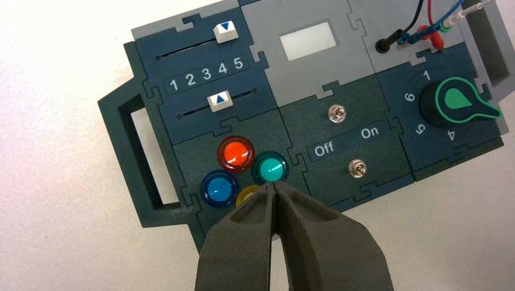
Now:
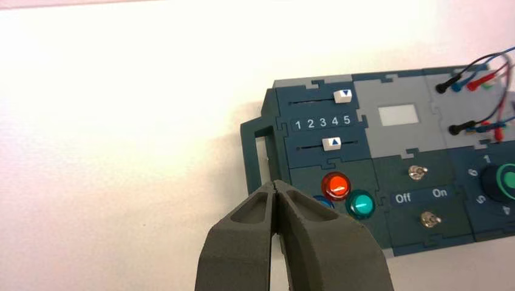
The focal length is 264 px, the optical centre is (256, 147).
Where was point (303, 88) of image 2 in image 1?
[173, 31]
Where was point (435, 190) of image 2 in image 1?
[364, 130]
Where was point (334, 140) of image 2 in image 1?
[218, 96]
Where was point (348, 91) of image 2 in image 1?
[228, 23]
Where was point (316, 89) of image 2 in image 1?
[191, 29]
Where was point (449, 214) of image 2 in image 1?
[383, 156]
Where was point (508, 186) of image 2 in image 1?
[448, 107]
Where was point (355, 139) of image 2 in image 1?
[253, 87]
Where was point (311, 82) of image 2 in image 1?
[182, 20]
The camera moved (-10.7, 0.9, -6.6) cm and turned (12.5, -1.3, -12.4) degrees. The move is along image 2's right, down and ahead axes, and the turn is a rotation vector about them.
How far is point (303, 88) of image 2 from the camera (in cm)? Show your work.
Same point in image 1: (173, 31)
Lens distortion: small
Without the rotation = (173, 31) rotated by (-12.5, 1.3, 12.4) degrees = (204, 82)
Disparity in x = 204 - 303 = -99 px
Pixels from centre = 204 - 256 = -52 px
Depth = (focal length * move right - pixels from centre * move ahead) / disparity = (264 * (-10.7) - (-52) * (-6.6)) / (-99) = (-2824.8 - 343.2) / (-99) = -3168 / (-99) = 32.0 cm
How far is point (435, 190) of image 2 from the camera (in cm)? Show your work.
Same point in image 1: (364, 130)
Lens distortion: small
Without the rotation = (364, 130) rotated by (-12.5, 1.3, 12.4) degrees = (368, 213)
Disparity in x = 368 - 435 = -67 px
Pixels from centre = 368 - 256 = 112 px
Depth = (focal length * move right - pixels from centre * move ahead) / disparity = (264 * (-10.7) - 112 * (-6.6)) / (-67) = (-2824.8 - (-739.2)) / (-67) = -2085.6 / (-67) = 31.1 cm
